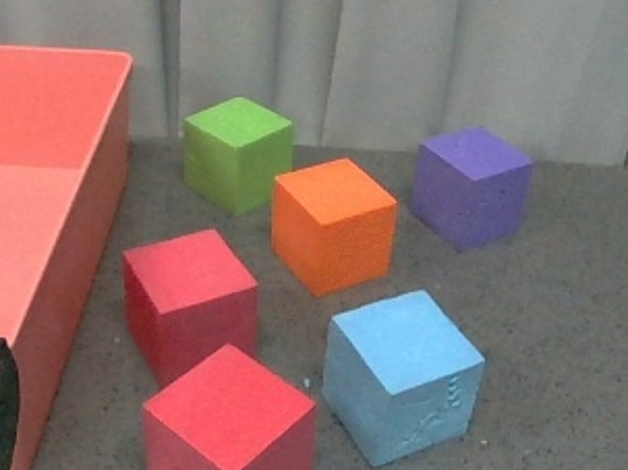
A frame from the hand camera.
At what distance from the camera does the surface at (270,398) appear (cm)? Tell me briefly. I'd estimate 39 cm.
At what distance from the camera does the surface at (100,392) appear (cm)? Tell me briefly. I'd estimate 47 cm.
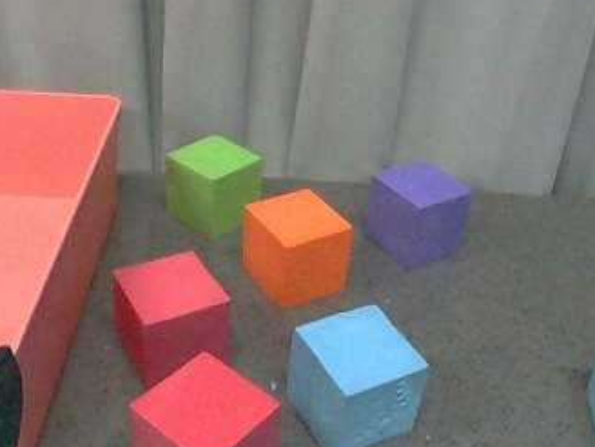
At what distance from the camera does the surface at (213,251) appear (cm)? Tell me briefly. I'd estimate 61 cm.
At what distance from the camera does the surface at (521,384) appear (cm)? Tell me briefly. I'd estimate 51 cm.
